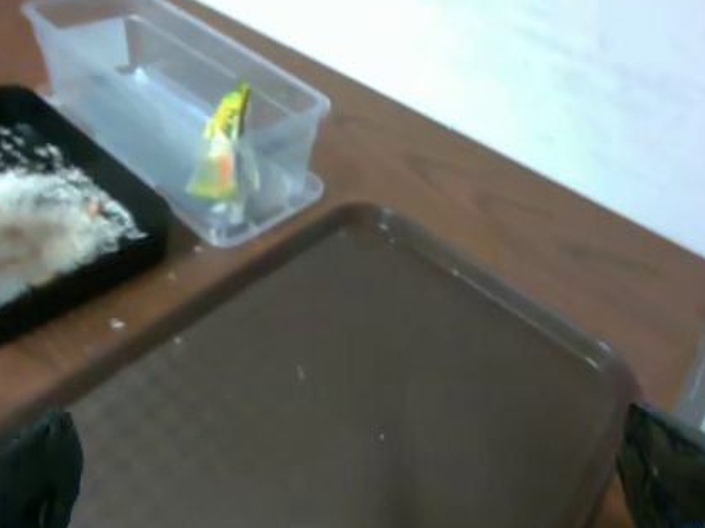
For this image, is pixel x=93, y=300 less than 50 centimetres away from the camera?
Yes

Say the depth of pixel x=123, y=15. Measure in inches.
23 inches

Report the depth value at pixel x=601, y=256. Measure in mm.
555 millimetres

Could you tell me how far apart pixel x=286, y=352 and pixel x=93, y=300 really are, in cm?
15 centimetres

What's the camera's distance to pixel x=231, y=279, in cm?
44 centimetres

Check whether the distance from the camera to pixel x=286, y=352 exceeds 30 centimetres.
Yes

